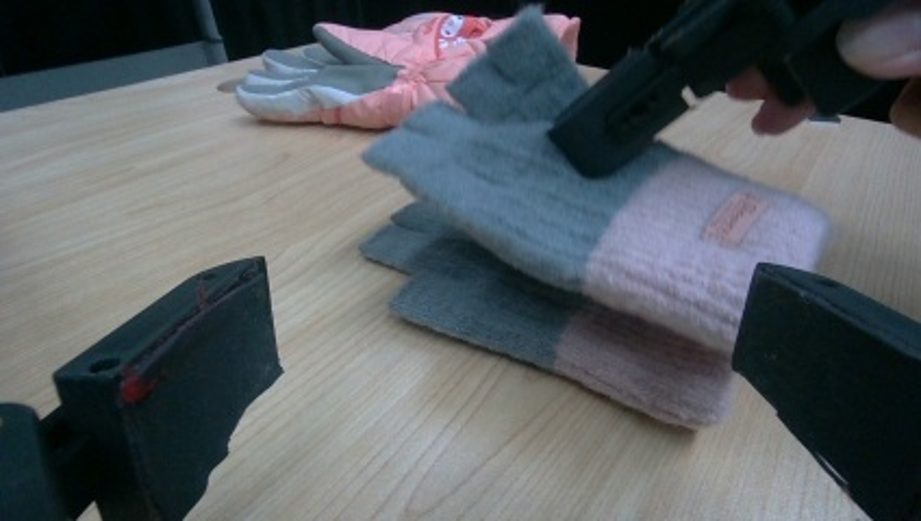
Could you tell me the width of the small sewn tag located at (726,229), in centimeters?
Approximately 1.0 cm.
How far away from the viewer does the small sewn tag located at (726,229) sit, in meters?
Maybe 0.142 m.
